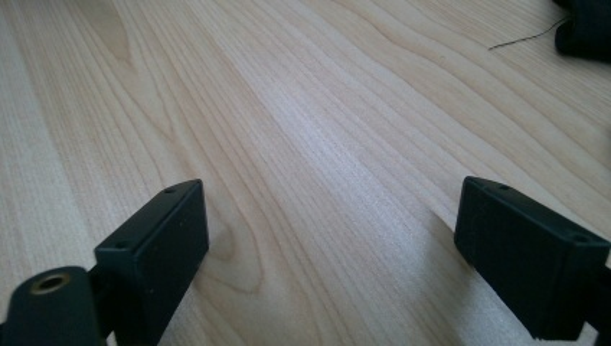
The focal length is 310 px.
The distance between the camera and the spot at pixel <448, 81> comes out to 13.5 cm.
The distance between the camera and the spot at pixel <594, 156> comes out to 11.6 cm.
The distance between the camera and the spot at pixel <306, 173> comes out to 11.3 cm.
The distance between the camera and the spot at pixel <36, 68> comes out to 13.9 cm.
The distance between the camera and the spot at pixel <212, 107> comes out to 12.8 cm.
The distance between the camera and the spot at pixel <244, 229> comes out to 10.3 cm.
